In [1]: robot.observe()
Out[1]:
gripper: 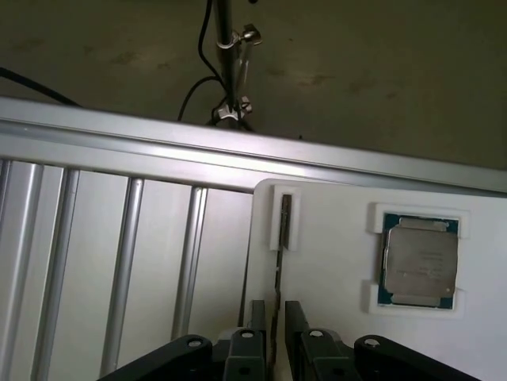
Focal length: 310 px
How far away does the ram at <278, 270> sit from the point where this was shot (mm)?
182 millimeters
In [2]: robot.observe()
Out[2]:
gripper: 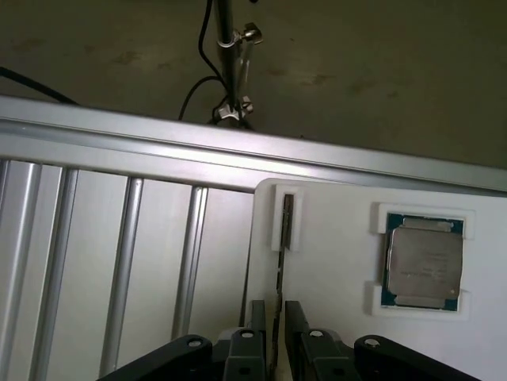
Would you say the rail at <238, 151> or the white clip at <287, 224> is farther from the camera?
The rail
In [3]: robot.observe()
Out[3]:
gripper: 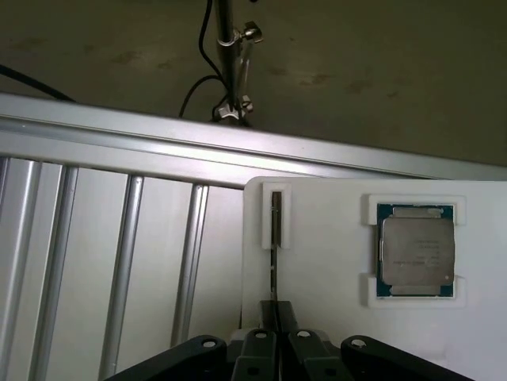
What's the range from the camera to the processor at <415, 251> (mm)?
176 millimeters
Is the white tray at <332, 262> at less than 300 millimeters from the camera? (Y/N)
Y
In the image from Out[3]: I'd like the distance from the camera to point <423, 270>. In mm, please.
175 millimeters
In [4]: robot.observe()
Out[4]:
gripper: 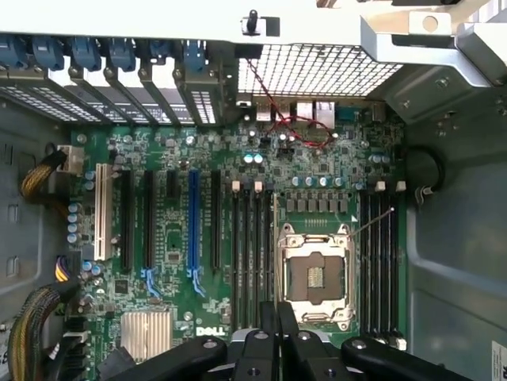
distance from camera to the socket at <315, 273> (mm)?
299 millimeters
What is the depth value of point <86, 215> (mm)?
287 millimeters
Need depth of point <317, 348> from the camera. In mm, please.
93 millimeters
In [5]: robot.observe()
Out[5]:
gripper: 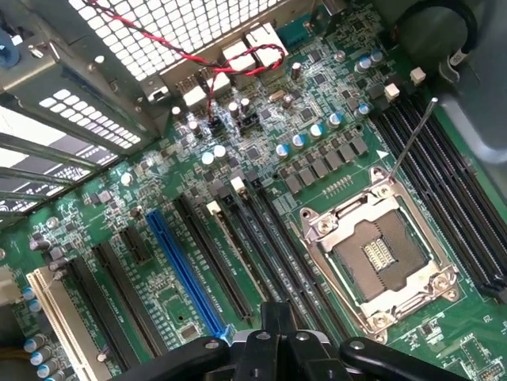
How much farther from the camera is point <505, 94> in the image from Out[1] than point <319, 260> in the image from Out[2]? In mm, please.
948 millimeters
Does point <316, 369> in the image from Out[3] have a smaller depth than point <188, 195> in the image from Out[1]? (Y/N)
Y
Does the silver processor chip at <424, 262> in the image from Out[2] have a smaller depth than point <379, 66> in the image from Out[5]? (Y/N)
Y
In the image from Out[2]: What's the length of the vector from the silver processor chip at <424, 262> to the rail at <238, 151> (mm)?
127 millimeters
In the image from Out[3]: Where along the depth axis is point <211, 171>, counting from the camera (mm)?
192 millimeters
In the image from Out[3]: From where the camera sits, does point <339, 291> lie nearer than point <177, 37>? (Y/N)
Y
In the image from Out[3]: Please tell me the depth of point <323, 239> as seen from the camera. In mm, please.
186 millimeters
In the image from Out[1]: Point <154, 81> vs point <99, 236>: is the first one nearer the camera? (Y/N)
N
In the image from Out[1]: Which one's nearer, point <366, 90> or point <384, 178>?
Point <384, 178>
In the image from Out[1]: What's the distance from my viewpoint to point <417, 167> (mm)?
203 millimeters
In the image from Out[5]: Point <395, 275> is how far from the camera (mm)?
204 millimeters
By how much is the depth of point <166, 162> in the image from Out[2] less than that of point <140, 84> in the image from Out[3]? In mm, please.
856 millimeters
